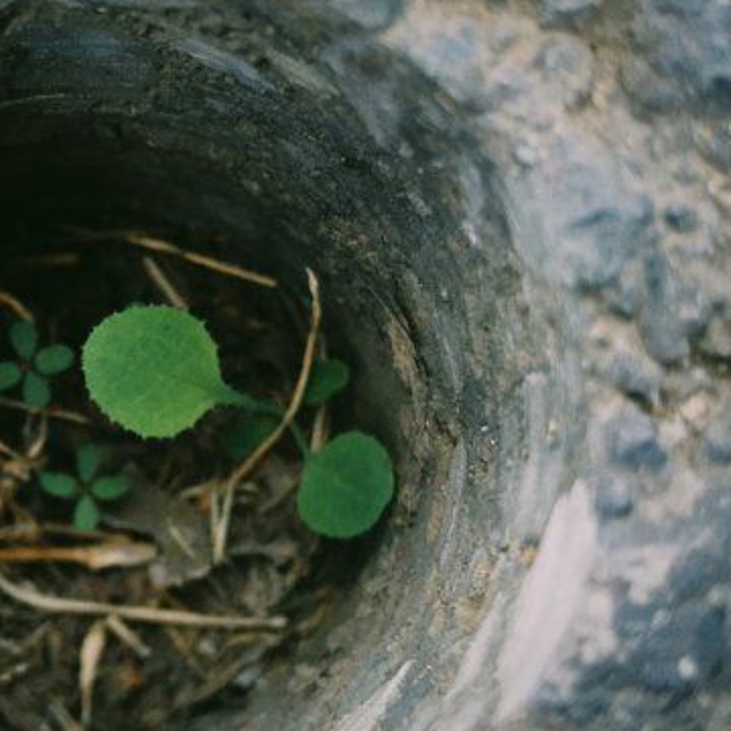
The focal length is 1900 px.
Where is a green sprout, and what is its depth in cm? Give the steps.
Position in the image: (191, 382)
Edges: (94, 334), (386, 500)
Span in the image = √((386 − 94)² + (500 − 334)²) = 336 px
Real span ≈ 3.8 cm
Distance from the camera = focal length × real span ÷ span in the image = 1900 × 3.8 ÷ 336 = 21.5 cm
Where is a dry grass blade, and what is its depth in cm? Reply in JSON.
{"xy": [100, 606], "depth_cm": 23.2}
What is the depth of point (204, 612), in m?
0.233
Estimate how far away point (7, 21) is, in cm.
19.0
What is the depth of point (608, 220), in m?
0.170
